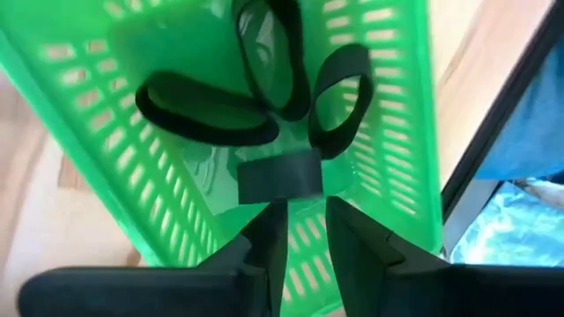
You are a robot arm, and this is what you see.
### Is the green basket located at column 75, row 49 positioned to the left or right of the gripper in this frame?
left

